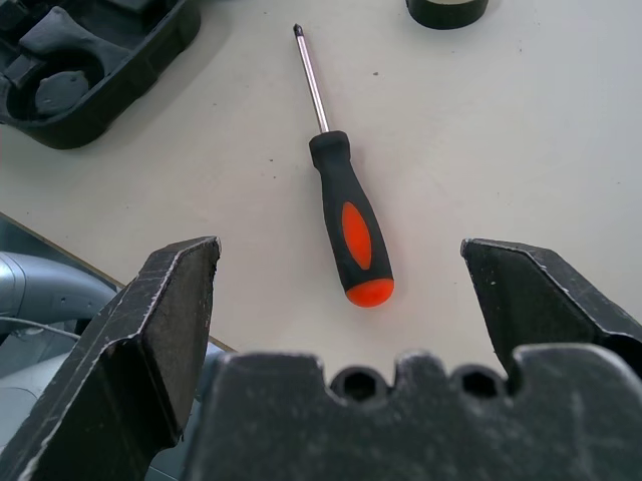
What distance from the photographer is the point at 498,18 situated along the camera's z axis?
24.5 centimetres

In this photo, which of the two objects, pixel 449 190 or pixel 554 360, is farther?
pixel 449 190

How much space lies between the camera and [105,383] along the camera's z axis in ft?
0.18

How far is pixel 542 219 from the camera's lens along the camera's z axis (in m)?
0.20

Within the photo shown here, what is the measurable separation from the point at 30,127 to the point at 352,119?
17.9 centimetres

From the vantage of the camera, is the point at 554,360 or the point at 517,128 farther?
the point at 517,128

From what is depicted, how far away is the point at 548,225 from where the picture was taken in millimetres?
195

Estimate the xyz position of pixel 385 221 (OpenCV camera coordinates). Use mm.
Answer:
(36, -9, 208)

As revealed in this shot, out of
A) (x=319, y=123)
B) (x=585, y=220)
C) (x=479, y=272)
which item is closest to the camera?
(x=479, y=272)

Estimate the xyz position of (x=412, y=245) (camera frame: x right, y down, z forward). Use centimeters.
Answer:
(4.8, 0.3, 20.2)

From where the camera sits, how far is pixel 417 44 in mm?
245

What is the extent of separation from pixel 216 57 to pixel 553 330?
257 mm

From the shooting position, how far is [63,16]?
251mm

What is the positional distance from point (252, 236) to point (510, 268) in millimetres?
151

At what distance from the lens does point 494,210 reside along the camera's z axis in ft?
0.66

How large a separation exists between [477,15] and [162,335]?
266mm

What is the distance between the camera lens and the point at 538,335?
2.86 inches

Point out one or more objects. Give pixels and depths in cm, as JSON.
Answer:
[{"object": "long screwdriver", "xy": [346, 226], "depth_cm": 18.8}]
